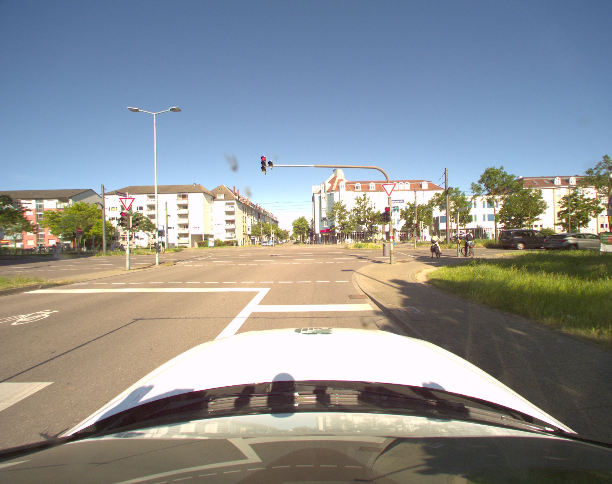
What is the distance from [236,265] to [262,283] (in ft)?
22.5

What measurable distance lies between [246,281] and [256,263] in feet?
21.5

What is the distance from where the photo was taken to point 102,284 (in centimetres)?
849

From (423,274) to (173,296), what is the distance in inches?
349

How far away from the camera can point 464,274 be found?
744 cm

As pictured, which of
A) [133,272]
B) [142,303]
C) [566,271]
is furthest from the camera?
[133,272]

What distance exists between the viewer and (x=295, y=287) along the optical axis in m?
7.52

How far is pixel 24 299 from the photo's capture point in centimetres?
632

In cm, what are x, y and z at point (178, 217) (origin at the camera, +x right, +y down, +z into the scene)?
(-3611, -623, 6285)

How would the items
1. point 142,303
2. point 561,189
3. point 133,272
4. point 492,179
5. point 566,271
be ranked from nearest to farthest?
point 142,303, point 566,271, point 133,272, point 492,179, point 561,189

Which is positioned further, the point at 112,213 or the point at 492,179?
the point at 112,213

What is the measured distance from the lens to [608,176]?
22.8m

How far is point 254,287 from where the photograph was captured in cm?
767

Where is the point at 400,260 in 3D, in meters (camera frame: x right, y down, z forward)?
(5.59, 1.23, 14.22)

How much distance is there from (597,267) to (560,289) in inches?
154

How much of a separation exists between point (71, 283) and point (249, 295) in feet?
24.8

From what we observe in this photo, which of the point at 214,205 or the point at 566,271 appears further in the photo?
the point at 214,205

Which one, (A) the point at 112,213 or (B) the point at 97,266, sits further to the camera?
(A) the point at 112,213

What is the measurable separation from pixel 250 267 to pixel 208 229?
58648 millimetres

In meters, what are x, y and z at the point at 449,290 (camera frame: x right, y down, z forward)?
(3.66, 1.30, 6.02)

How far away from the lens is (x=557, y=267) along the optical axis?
7.22m

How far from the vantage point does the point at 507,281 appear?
5473 mm

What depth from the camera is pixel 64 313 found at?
199 inches
